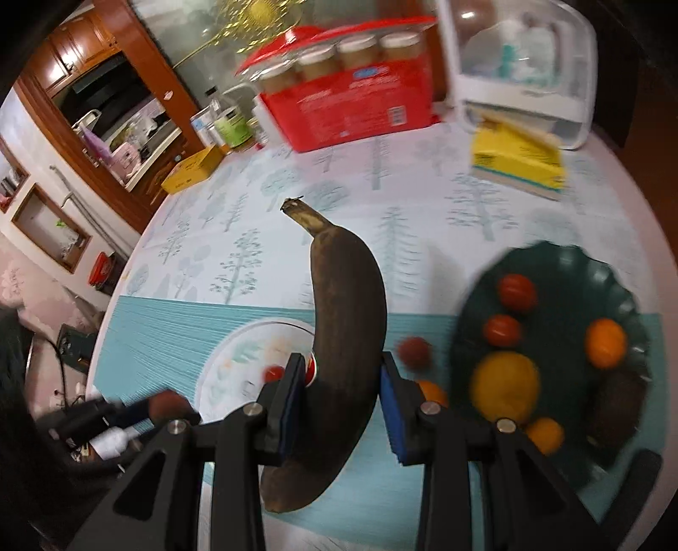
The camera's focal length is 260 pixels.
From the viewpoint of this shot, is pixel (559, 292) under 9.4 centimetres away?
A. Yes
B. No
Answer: B
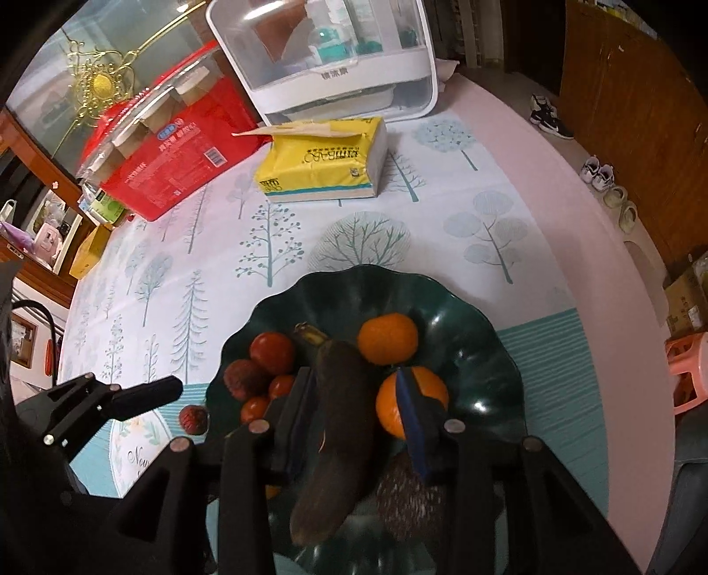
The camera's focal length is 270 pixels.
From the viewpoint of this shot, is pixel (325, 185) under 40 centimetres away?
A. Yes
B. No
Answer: A
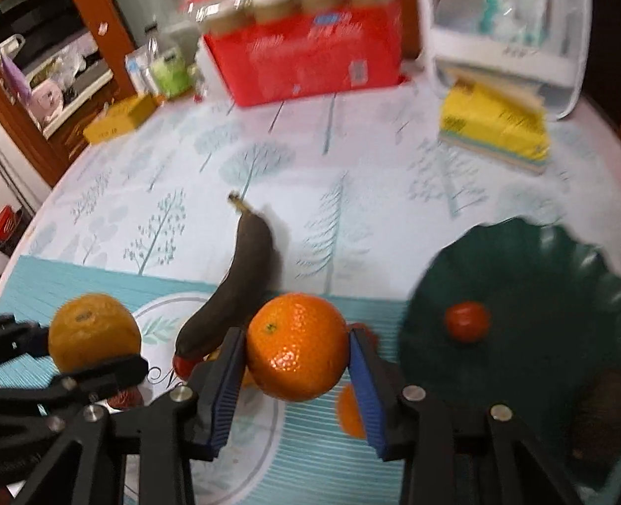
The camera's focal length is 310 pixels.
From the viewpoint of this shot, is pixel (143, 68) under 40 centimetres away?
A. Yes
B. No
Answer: B
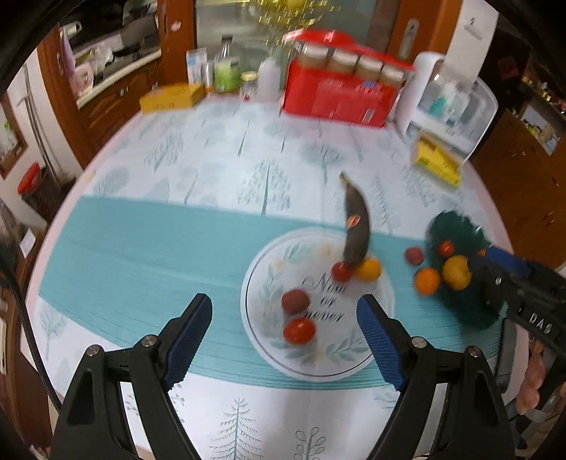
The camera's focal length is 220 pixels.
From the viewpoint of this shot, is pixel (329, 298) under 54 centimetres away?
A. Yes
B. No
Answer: A
